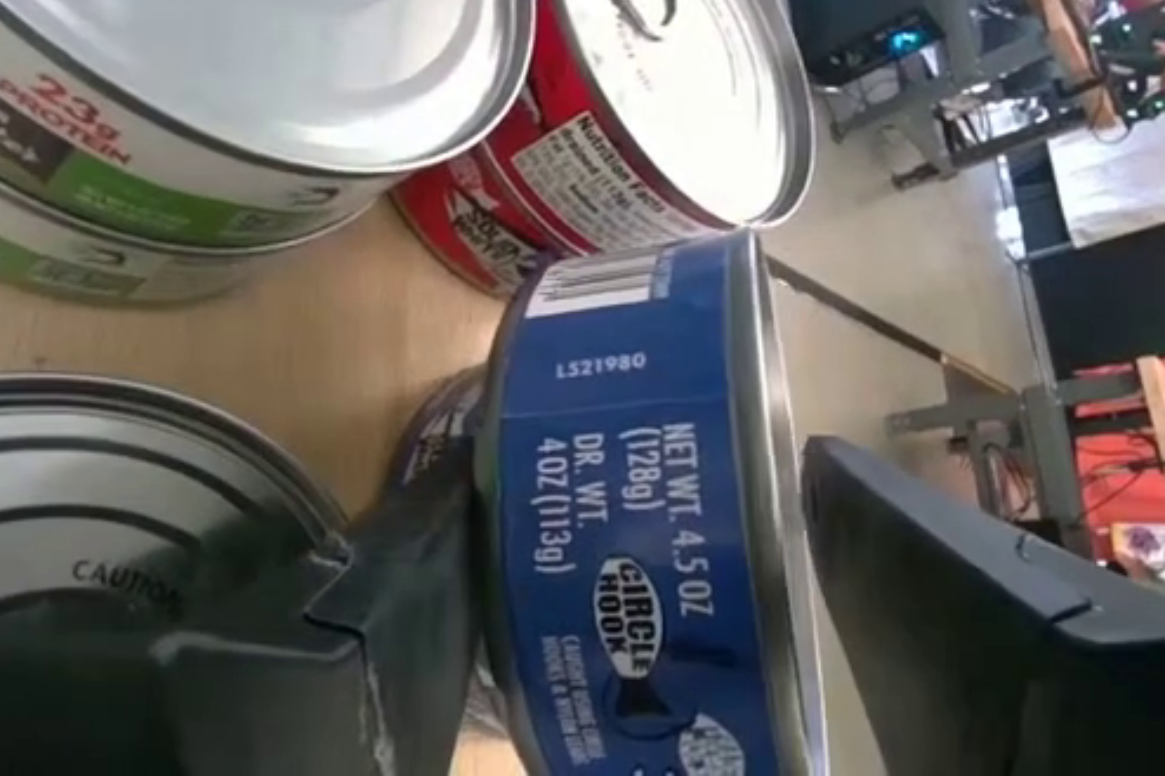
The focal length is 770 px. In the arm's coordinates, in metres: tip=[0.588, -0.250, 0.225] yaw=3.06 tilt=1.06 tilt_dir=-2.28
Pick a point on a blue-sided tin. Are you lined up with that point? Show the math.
Blue-sided tin: pixel (635, 543)
Going straight down, the gripper lands at: (646, 483)
Error right in the picture ≈ -0.020 m
Error up in the picture ≈ -0.013 m
Picture right, in the arm's axes = (cos(yaw), sin(yaw)) = (cos(3.06), sin(3.06)) = (-0.997, 0.082)
Picture up, in the arm's axes = (-sin(yaw), cos(yaw)) = (-0.082, -0.997)
Move = error right × picture right + error up × picture up = -0.020 × (-0.997, 0.082) + (-0.013) × (-0.082, -0.997) = (0.021, 0.011) m
Target = tip + move = (0.588, -0.250) + (0.021, 0.011) = (0.609, -0.239) m
Distance to move = √(0.021² + 0.011²) = 0.024 m
Lined up (within 0.02 m)? 0.024 ≥ 0.02, so no
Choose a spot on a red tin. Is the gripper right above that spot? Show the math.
Red tin: pixel (656, 81)
Going straight down, the gripper lands at: (646, 483)
Error right in the picture ≈ 0.006 m
Error up in the picture ≈ 0.081 m
Picture right, in the arm's axes = (cos(yaw), sin(yaw)) = (cos(3.06), sin(3.06)) = (-0.997, 0.082)
Picture up, in the arm's axes = (-sin(yaw), cos(yaw)) = (-0.082, -0.997)
Move = error right × picture right + error up × picture up = 0.006 × (-0.997, 0.082) + 0.081 × (-0.082, -0.997) = (-0.013, -0.080) m
Target = tip + move = (0.588, -0.250) + (-0.013, -0.080) = (0.575, -0.330) m
Distance to move = √((-0.013)² + (-0.080)²) = 0.081 m
Lined up (within 0.02 m)? 0.081 ≥ 0.02, so no
